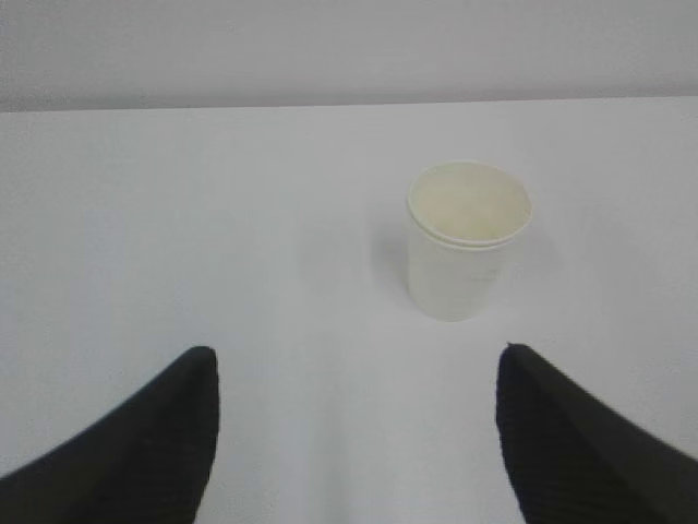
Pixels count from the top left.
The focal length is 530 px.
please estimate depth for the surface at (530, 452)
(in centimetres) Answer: 9.9
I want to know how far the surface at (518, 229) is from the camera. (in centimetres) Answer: 29.8
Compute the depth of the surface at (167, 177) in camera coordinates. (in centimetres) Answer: 45.6
